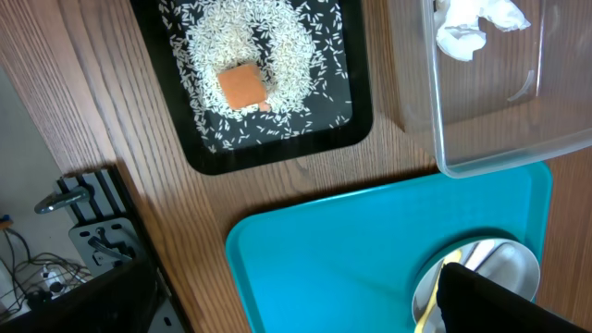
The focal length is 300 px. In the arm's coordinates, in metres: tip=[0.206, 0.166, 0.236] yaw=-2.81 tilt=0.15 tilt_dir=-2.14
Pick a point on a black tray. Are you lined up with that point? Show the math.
Black tray: pixel (227, 161)
Spot straight below the gripper: (270, 118)
Offset right in the image ~ -0.047 m
Offset up in the image ~ -0.045 m
Image right, in the arm's axes = (cos(yaw), sin(yaw)) = (cos(-2.81), sin(-2.81)) = (-0.946, -0.326)
Image up, in the arm's axes = (-sin(yaw), cos(yaw)) = (0.326, -0.946)
Move = offset right * image right + offset up * image up = -0.047 * (-0.946, -0.326) + (-0.045) * (0.326, -0.946) = (0.030, 0.058) m
Target = tip + move = (0.206, 0.166) + (0.030, 0.058) = (0.236, 0.224) m
Length of the move = sqrt(0.030**2 + 0.058**2) = 0.065 m
Lined up (within 0.02 m)? 0.065 >= 0.02, so no
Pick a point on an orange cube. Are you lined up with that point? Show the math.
Orange cube: pixel (243, 88)
Spot straight below the gripper: (270, 118)
Offset right in the image ~ -0.025 m
Offset up in the image ~ 0.034 m
Image right, in the arm's axes = (cos(yaw), sin(yaw)) = (cos(-2.81), sin(-2.81)) = (-0.946, -0.326)
Image up, in the arm's axes = (-sin(yaw), cos(yaw)) = (0.326, -0.946)
Move = offset right * image right + offset up * image up = -0.025 * (-0.946, -0.326) + 0.034 * (0.326, -0.946) = (0.035, -0.024) m
Target = tip + move = (0.206, 0.166) + (0.035, -0.024) = (0.241, 0.142) m
Length of the move = sqrt(0.035**2 + (-0.024)**2) = 0.042 m
Lined up (within 0.02 m)? 0.042 >= 0.02, so no
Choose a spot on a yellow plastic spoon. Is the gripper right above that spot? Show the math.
Yellow plastic spoon: pixel (450, 255)
Spot straight below the gripper: (270, 118)
Offset right in the image ~ 0.237 m
Offset up in the image ~ -0.184 m
Image right, in the arm's axes = (cos(yaw), sin(yaw)) = (cos(-2.81), sin(-2.81)) = (-0.946, -0.326)
Image up, in the arm's axes = (-sin(yaw), cos(yaw)) = (0.326, -0.946)
Move = offset right * image right + offset up * image up = 0.237 * (-0.946, -0.326) + (-0.184) * (0.326, -0.946) = (-0.284, 0.097) m
Target = tip + move = (0.206, 0.166) + (-0.284, 0.097) = (-0.078, 0.263) m
Length of the move = sqrt((-0.284)**2 + 0.097**2) = 0.300 m
Lined up (within 0.02 m)? 0.300 >= 0.02, so no
